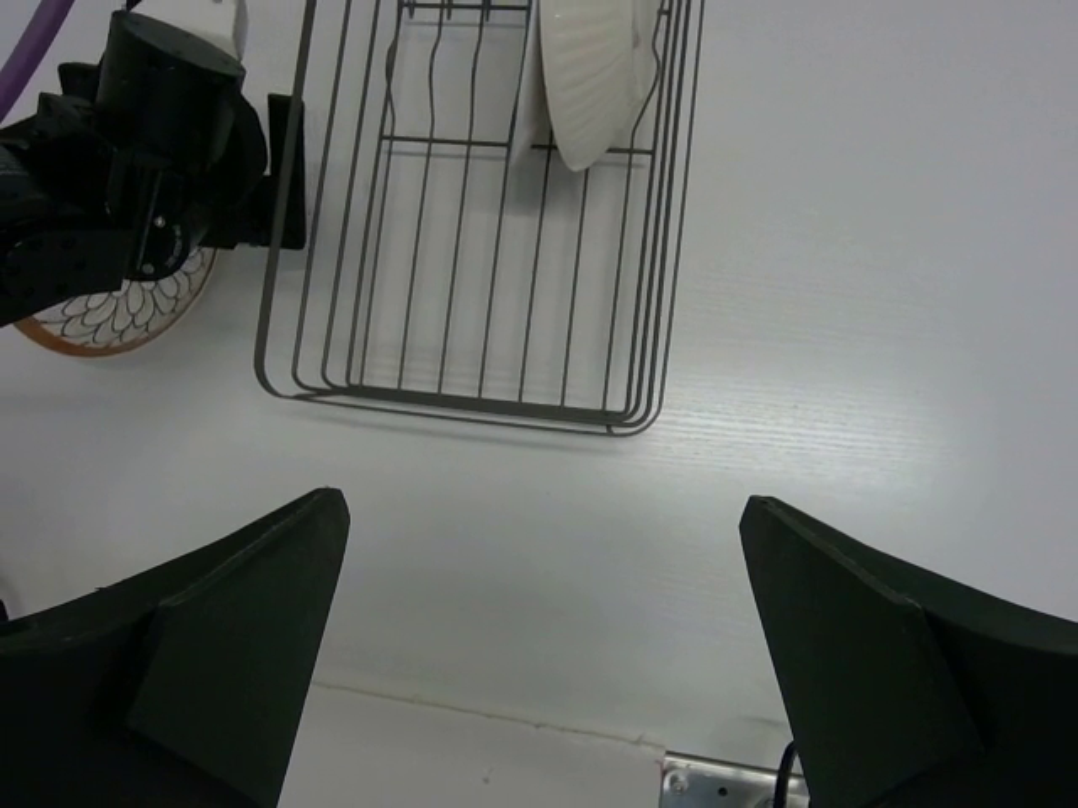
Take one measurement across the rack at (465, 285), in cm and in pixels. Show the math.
Actual span ≈ 29.0 cm
Opposite edges: (318, 182), (683, 221)
Apparent span = √((683 − 318)² + (221 − 182)²) = 367 px
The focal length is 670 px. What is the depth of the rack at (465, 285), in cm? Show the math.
Depth = focal length × actual span / apparent span = 670 × 29.0 / 367 = 52.9 cm
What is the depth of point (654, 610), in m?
0.474
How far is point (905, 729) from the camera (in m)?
0.081
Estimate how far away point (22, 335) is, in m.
0.550
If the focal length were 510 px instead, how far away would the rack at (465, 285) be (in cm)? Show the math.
Depth = focal length × actual span / apparent span = 510 × 29.0 / 367 = 40.3 cm
